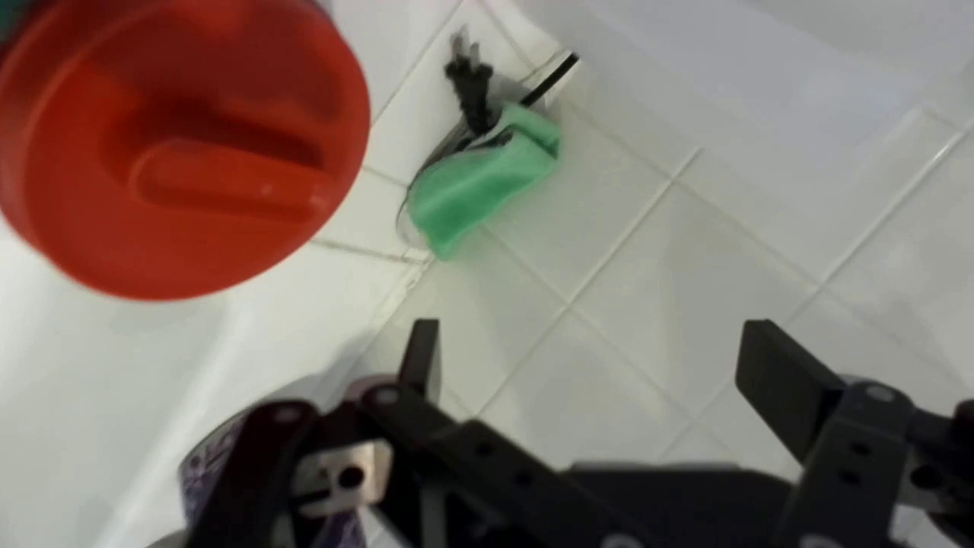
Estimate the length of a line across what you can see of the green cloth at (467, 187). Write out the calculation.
True size ≈ 11.5 cm
Opposite edges: (419, 228), (547, 120)
Size in pixels = √((547 - 419)² + (228 - 120)²) = 167 px
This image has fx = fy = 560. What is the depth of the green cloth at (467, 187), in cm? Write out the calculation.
Distance = focal length · true size / size in pixels = 560 · 11.5 / 167 = 38.6 cm
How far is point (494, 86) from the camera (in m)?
0.354
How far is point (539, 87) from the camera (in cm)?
37.4
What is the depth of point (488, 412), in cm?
40.9
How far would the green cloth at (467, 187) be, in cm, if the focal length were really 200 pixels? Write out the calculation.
Distance = focal length · true size / size in pixels = 200 · 11.5 / 167 = 13.8 cm
